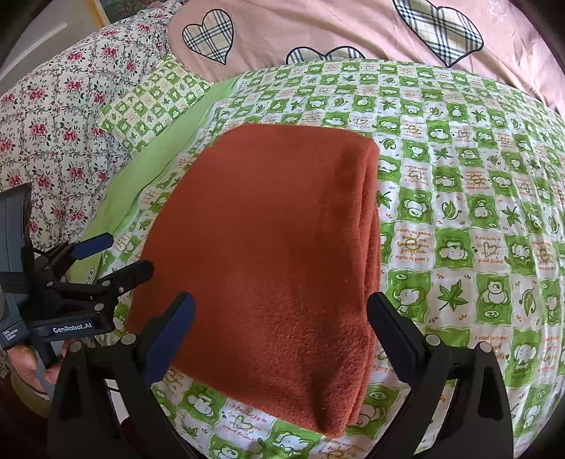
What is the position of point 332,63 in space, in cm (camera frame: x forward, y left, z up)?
(35.3, -11.2, 36.4)

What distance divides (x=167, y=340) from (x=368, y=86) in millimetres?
430

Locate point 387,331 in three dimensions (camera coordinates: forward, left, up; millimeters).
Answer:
(82, -48, -44)

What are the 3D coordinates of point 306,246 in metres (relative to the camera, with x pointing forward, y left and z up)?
(0.151, -0.019, -0.009)

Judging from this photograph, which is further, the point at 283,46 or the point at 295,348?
the point at 283,46

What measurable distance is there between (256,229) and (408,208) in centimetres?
14.7

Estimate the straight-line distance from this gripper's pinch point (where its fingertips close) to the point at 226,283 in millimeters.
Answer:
46

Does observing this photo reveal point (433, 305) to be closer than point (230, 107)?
Yes

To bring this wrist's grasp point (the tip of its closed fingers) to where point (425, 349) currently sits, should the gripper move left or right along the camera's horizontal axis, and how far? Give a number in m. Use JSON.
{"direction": "right", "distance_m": 0.054}

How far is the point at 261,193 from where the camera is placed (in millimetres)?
187

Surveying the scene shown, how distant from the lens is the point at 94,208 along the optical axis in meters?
0.396

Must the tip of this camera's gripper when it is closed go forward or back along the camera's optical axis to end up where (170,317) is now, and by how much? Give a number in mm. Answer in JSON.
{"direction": "back", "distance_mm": 48}

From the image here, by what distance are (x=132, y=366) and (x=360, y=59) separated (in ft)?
1.812

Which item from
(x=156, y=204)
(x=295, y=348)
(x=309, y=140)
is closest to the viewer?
(x=295, y=348)

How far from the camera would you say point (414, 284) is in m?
0.149

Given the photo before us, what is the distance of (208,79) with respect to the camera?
54.8 centimetres

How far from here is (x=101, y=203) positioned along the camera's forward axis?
1.316 feet

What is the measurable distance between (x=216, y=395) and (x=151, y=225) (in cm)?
26.3

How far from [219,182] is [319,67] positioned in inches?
14.74

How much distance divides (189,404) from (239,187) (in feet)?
0.678

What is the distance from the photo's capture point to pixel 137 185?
37.8 cm

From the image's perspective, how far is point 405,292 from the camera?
148 millimetres

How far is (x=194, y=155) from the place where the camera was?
1.196 ft

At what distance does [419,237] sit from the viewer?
0.550 ft

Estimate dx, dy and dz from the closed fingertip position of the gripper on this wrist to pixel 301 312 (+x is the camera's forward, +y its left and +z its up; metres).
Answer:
(0.001, -0.012, -0.013)

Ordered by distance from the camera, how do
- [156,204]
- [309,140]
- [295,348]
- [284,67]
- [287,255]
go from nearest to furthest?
[295,348], [287,255], [309,140], [156,204], [284,67]

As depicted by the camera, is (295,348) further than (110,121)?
No
